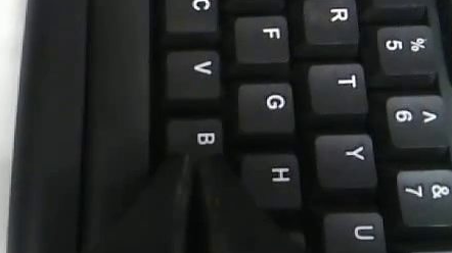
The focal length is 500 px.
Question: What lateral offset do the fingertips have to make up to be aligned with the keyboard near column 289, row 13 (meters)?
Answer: That's 0.027 m right.

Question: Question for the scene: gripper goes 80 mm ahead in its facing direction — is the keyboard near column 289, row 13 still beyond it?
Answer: no

